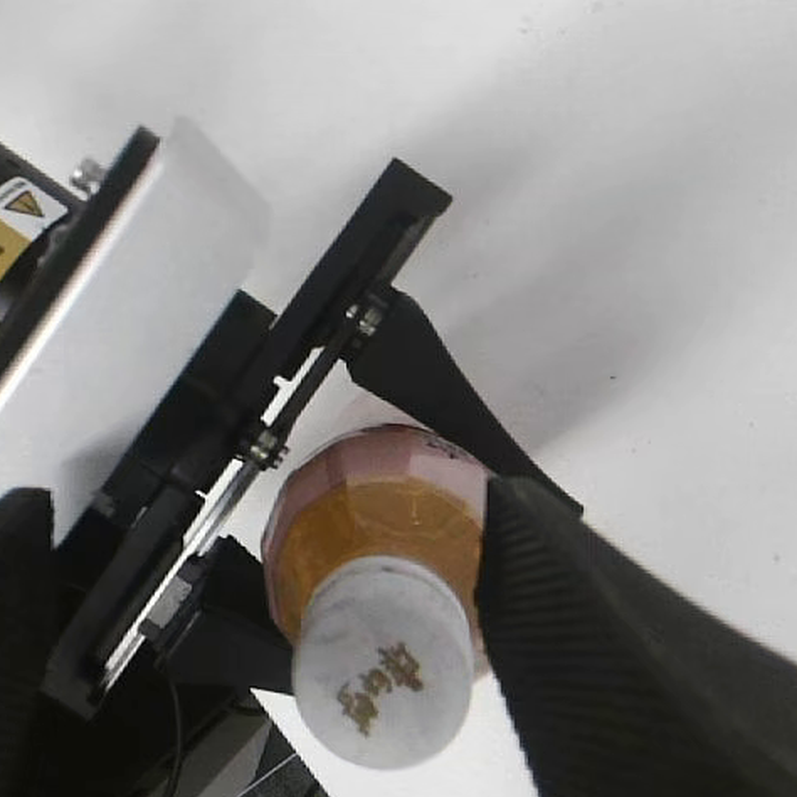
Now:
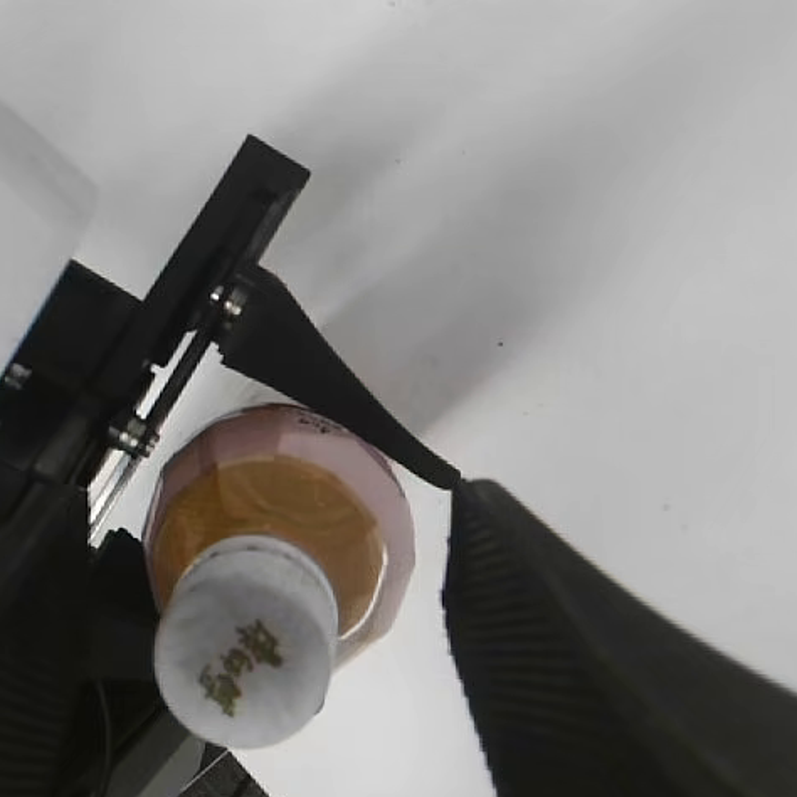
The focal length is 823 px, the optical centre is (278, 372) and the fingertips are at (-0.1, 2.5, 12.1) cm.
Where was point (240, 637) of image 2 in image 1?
[381, 659]
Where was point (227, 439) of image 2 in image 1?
[357, 458]
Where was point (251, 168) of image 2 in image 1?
[394, 192]
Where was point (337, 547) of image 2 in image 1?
[466, 574]
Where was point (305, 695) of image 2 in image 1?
[442, 721]
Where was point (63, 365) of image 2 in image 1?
[204, 374]
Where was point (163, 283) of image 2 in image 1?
[300, 299]
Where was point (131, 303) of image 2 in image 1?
[268, 317]
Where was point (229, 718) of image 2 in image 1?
[364, 737]
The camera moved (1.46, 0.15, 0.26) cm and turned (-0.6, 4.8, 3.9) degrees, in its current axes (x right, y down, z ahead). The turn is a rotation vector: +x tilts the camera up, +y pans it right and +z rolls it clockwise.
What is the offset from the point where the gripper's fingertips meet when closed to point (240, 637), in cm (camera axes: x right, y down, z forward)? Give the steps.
In image 1: (381, 659)
Lens distortion: small
Without the rotation = (381, 659) rotated by (0.6, -4.8, -3.9) degrees = (330, 642)
Parallax in x = 330 - 240 = 90 px
Pixels from centre = 330 - 278 = 52 px
Depth = (focal length * move right - pixels from centre * move ahead) / parallax = (823 * 1.46 - 52 * 0.26) / 90 = (1201.58 - 13.52) / 90 = 1188.06 / 90 = 13.2 cm
Right of the camera = (x - centre x) * depth / focal length = (240 - 278) * 13.2 / 823 = -0.6 cm
Down from the camera = (y - centre y) * depth / focal length = (637 - 372) * 13.2 / 823 = 4.3 cm
Offset = (right, down, depth) - fingertips = (-0.6, 4.3, 13.2) - (-0.1, 2.5, 12.1) = (-0.5, 1.8, 1.1) cm
Between the fingers? no
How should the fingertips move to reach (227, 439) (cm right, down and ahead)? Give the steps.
In image 1: (357, 458)
Lens distortion: small
Without the rotation = (357, 458) rotated by (0.6, -4.8, -3.9) degrees = (293, 446)
Parallax in x = 293 - 227 = 66 px
Pixels from centre = 293 - 278 = 15 px
Depth = (focal length * move right - pixels from centre * move ahead) / parallax = (823 * 1.46 - 15 * 0.26) / 66 = (1201.58 - 3.9) / 66 = 1197.68 / 66 = 18.1 cm
Right of the camera = (x - centre x) * depth / focal length = (227 - 278) * 18.1 / 823 = -1.1 cm
Down from the camera = (y - centre y) * depth / focal length = (439 - 372) * 18.1 / 823 = 1.5 cm
Offset = (right, down, depth) - fingertips = (-1.1, 1.5, 18.1) - (-0.1, 2.5, 12.1) = (-1.0, -1.0, 6.0) cm
Between the fingers? no
